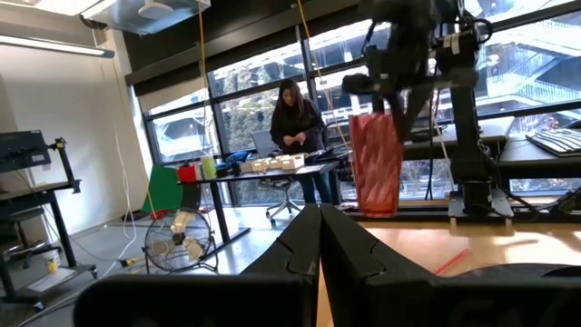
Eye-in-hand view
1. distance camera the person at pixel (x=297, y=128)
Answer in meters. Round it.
approximately 3.01 m
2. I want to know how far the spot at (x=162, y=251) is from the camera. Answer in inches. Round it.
approximately 108 in
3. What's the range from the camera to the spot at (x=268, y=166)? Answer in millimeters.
approximately 2684 mm
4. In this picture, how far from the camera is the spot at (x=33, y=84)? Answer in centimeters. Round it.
approximately 386 cm
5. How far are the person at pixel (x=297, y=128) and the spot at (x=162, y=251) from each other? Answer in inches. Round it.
approximately 69 in
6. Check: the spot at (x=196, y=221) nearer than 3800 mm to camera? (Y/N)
Y
